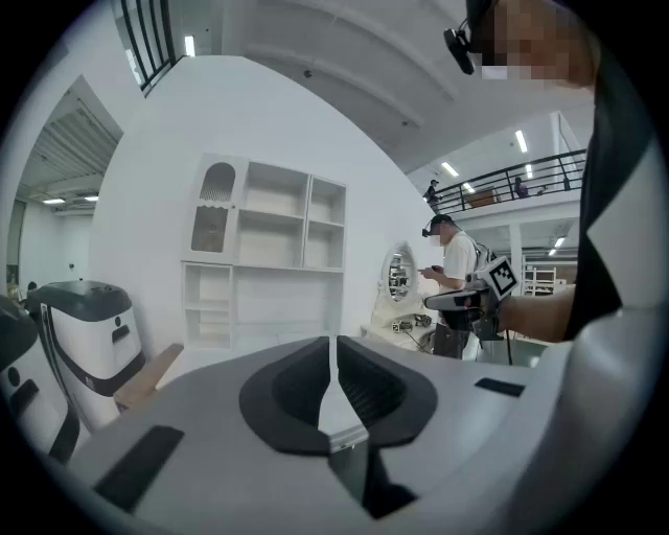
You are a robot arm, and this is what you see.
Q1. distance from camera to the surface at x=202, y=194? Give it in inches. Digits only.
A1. 26.7

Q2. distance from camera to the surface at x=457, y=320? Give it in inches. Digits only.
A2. 11.4

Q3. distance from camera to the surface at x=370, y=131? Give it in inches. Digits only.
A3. 153.7

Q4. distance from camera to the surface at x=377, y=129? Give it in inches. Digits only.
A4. 151.3

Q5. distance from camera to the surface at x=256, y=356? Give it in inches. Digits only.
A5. 3.0

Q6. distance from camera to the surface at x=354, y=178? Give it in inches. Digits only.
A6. 57.5

